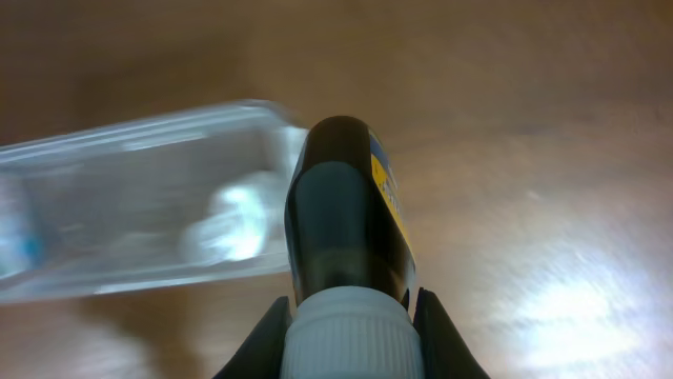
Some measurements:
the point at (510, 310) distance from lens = 30 cm.
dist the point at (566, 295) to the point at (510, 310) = 5 cm.
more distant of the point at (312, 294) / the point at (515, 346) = The point at (515, 346).
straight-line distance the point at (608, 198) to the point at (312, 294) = 31 cm.
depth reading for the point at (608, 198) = 28 cm.
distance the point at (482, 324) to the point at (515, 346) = 4 cm.
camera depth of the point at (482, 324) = 31 cm.
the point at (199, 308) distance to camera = 33 cm.
